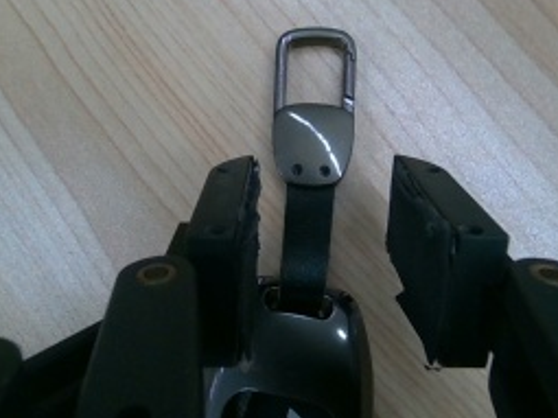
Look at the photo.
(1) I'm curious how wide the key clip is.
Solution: About 2cm.
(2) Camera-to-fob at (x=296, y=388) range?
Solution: The fob at (x=296, y=388) sits about 9cm away.
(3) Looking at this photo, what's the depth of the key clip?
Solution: 12cm from the camera.
